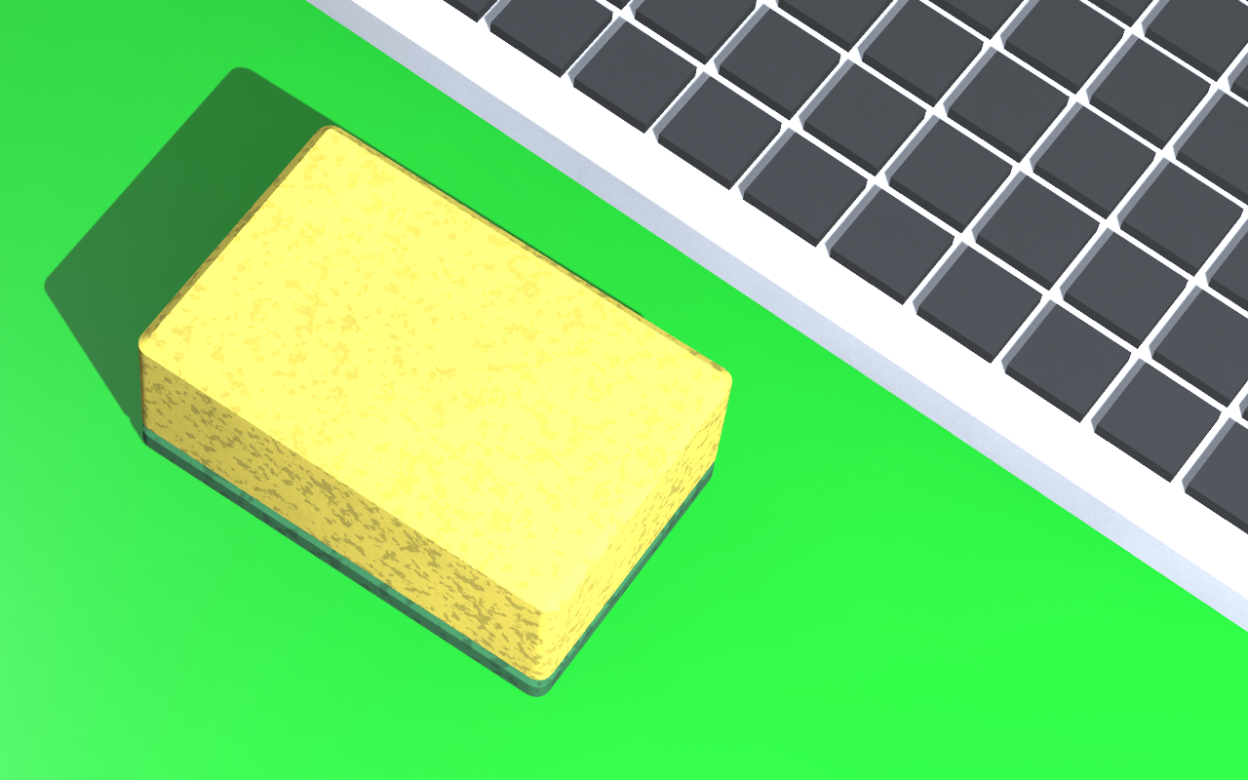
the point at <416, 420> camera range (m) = 0.676
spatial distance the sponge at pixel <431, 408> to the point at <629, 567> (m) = 0.047
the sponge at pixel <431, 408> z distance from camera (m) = 0.678
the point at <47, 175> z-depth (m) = 0.736
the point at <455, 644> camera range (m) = 0.696
